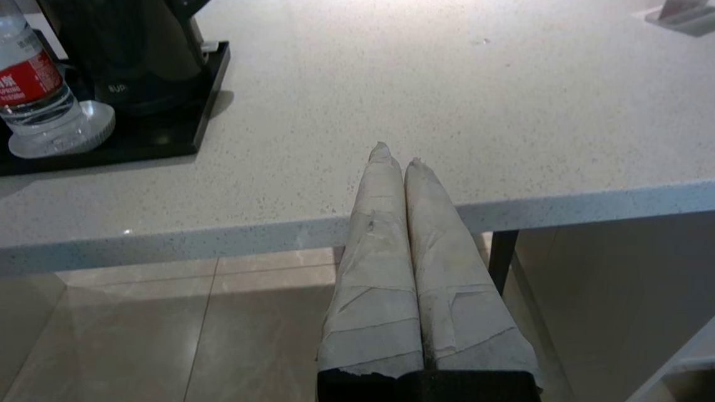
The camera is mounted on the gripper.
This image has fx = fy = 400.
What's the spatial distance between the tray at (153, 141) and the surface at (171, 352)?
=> Around 36.8 inches.
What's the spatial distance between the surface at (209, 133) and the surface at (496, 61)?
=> Around 13.6 inches.
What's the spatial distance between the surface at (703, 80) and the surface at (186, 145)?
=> Around 21.7 inches.
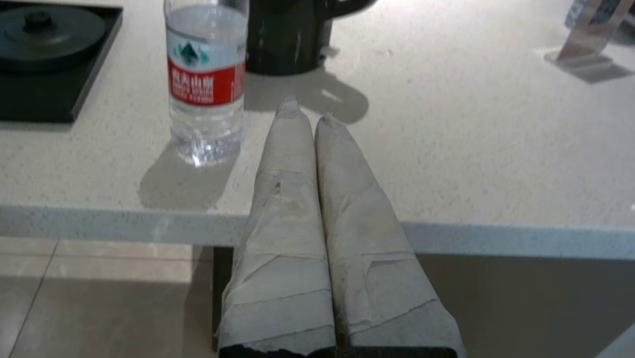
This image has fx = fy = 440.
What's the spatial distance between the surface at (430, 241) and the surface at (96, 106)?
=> Around 12.8 inches.
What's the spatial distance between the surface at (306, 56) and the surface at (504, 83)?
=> Around 10.0 inches.
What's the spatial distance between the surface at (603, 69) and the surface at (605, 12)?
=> Around 3.1 inches.
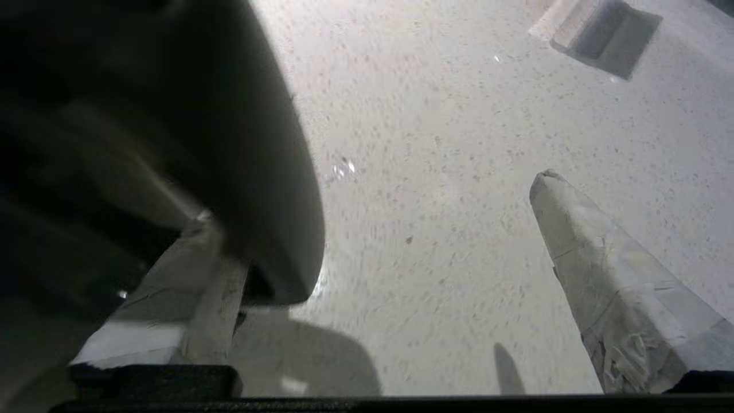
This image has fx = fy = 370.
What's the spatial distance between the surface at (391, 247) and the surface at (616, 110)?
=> Around 8.7 inches.
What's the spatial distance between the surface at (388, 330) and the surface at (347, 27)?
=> Around 9.9 inches.
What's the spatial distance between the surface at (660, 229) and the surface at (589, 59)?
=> Around 6.2 inches.
